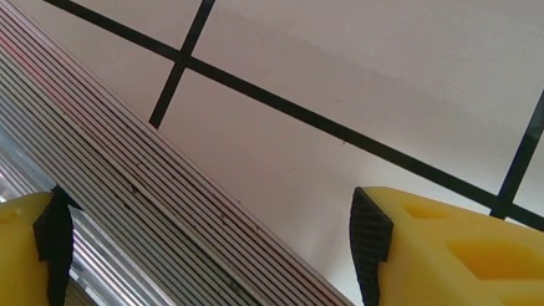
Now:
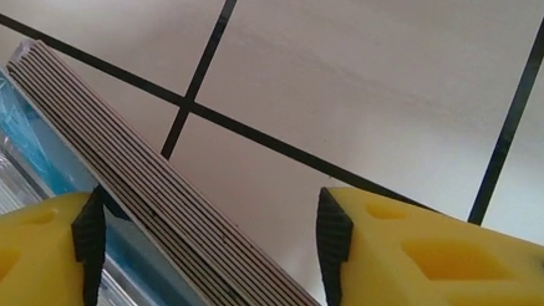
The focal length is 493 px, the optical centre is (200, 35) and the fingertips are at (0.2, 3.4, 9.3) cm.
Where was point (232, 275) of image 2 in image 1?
[233, 263]
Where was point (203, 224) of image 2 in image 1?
[198, 202]
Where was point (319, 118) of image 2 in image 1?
[328, 79]
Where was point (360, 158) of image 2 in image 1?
[377, 122]
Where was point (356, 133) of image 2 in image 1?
[370, 96]
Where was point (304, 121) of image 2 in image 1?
[315, 79]
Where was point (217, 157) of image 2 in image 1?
[216, 118]
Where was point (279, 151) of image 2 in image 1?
[287, 112]
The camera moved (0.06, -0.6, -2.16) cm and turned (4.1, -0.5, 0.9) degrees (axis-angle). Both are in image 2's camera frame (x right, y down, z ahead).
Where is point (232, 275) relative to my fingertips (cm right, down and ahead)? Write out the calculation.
Match in image 1: (233, 263)
Lens distortion: small
Without the rotation = (233, 263) rotated by (-4.1, 0.5, -0.9) degrees = (243, 307)
Disparity in y = 307 - 275 = 32 px
Pixels from centre = 307 - 35 = 272 px
Depth = (focal length * move down - pixels from centre * move ahead) / disparity = (493 * (-0.6) - 272 * (-2.16)) / 32 = (-295.8 - (-587.52)) / 32 = 291.72 / 32 = 9.1 cm
Right of the camera = (x - centre x) * depth / focal length = (232 - 200) * 9.1 / 493 = 0.6 cm
Down from the camera = (y - centre y) * depth / focal length = (275 - 35) * 9.1 / 493 = 4.4 cm
Offset = (right, down, depth) - fingertips = (0.6, 4.4, 9.1) - (0.2, 3.4, 9.3) = (0.4, 1.0, -0.2) cm
If I closed now, would that point be between the fingertips? yes
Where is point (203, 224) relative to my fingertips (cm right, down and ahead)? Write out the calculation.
Match in image 1: (198, 202)
Lens distortion: small
Without the rotation = (198, 202) rotated by (-4.1, 0.5, -0.9) degrees = (205, 242)
Disparity in y = 242 - 224 = 18 px
Pixels from centre = 242 - 35 = 207 px
Depth = (focal length * move down - pixels from centre * move ahead) / disparity = (493 * (-0.6) - 207 * (-2.16)) / 18 = (-295.8 - (-447.12)) / 18 = 151.32 / 18 = 8.4 cm
Right of the camera = (x - centre x) * depth / focal length = (203 - 200) * 8.4 / 493 = 0.1 cm
Down from the camera = (y - centre y) * depth / focal length = (224 - 35) * 8.4 / 493 = 3.2 cm
Offset = (right, down, depth) - fingertips = (0.1, 3.2, 8.4) - (0.2, 3.4, 9.3) = (-0.1, -0.2, -0.9) cm
If I closed now, would that point be between the fingertips? yes
